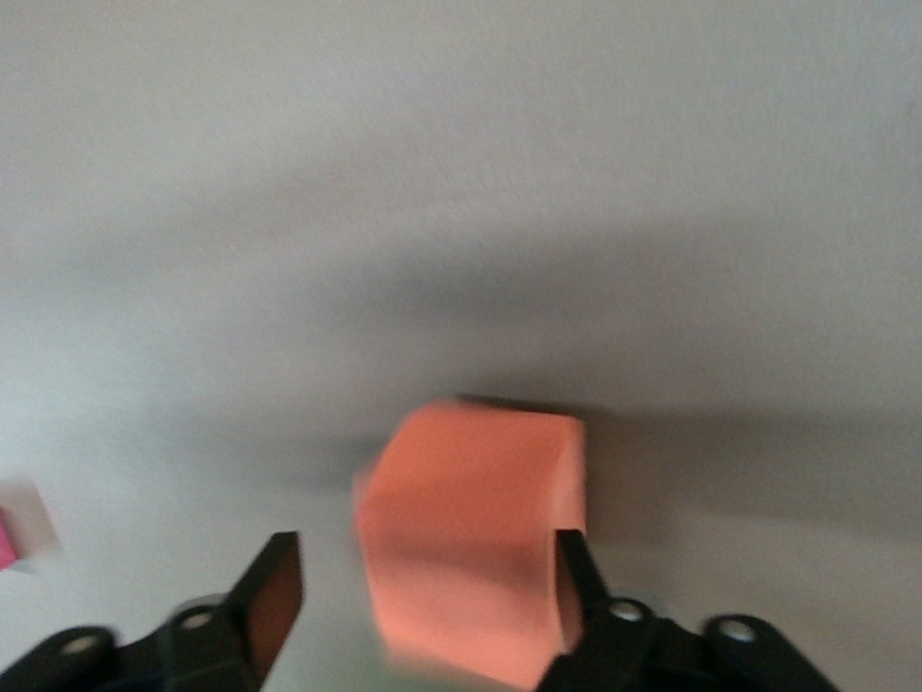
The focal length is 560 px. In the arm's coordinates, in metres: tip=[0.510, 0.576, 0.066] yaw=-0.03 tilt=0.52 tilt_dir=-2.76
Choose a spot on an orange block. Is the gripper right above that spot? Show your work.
Orange block: at (468, 493)
Where the gripper would land: (430, 548)
Error right in the image ≈ 0.008 m
Error up in the image ≈ 0.015 m
Image right, in the arm's axes = (cos(yaw), sin(yaw)) = (cos(-0.03), sin(-0.03)) = (1.000, -0.030)
Image up, in the arm's axes = (-sin(yaw), cos(yaw)) = (0.030, 1.000)
Move = error right × image right + error up × image up = 0.008 × (1.000, -0.030) + 0.015 × (0.030, 1.000) = (0.008, 0.015) m
New position = tip + move = (0.510, 0.576) + (0.008, 0.015) = (0.518, 0.591) m
Length of the move = √(0.008² + 0.015²) = 0.017 m
Lined up (within 0.02 m)? 0.017 < 0.02, so yes
